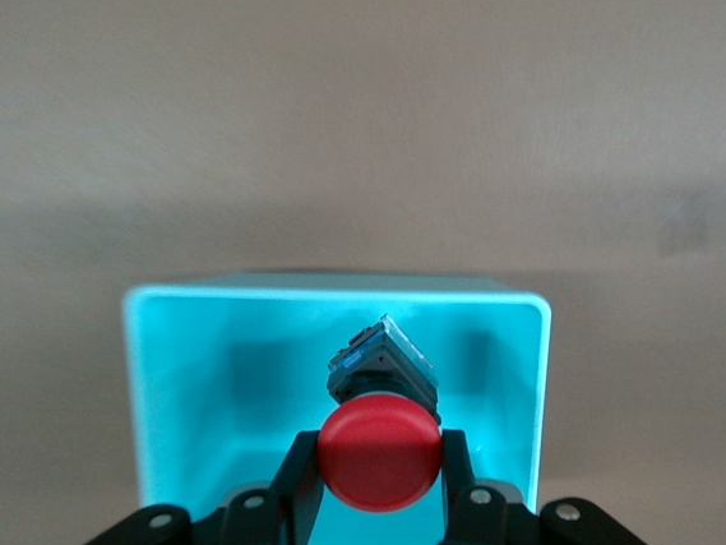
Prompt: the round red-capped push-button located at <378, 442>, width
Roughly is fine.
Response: I'd put it at 4 cm.

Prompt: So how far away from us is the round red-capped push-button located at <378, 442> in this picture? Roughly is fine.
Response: About 14 cm.

